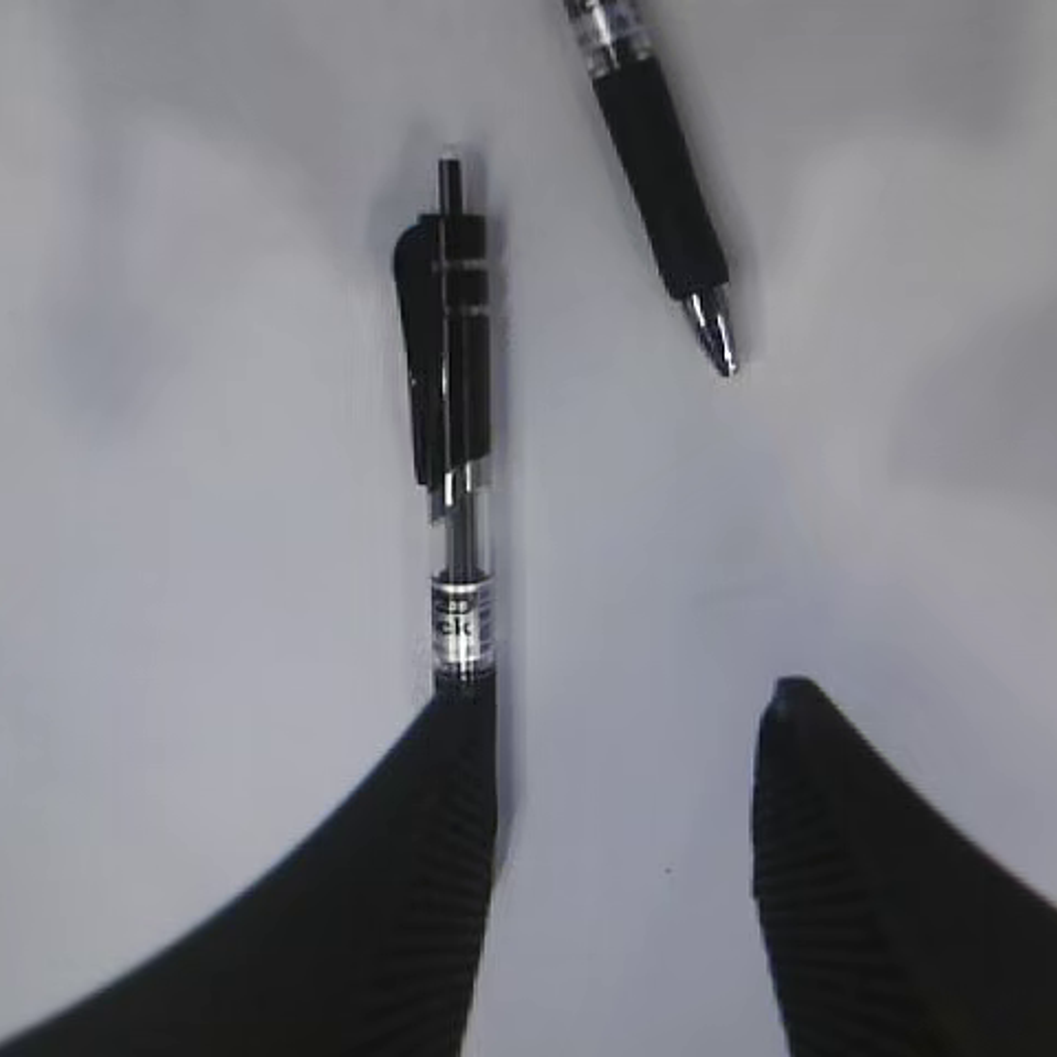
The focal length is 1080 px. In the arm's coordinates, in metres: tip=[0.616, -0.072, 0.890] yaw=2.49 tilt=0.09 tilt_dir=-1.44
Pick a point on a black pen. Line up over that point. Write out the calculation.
Black pen: pixel (630, 86)
Going straight down, the gripper lands at: (637, 461)
Offset right in the picture ≈ -0.001 m
Offset up in the picture ≈ 0.064 m
Picture right, in the arm's axes = (cos(yaw), sin(yaw)) = (cos(2.49), sin(2.49)) = (-0.795, 0.606)
Picture up, in the arm's axes = (-sin(yaw), cos(yaw)) = (-0.606, -0.795)
Move = offset right × picture right + offset up × picture up = -0.001 × (-0.795, 0.606) + 0.064 × (-0.606, -0.795) = (-0.038, -0.051) m
Target = tip + move = (0.616, -0.072) + (-0.038, -0.051) = (0.578, -0.123) m
Distance to move = √((-0.038)² + (-0.051)²) = 0.064 m
Lined up to begin with (within 0.02 m)? 0.064 ≥ 0.02, so no
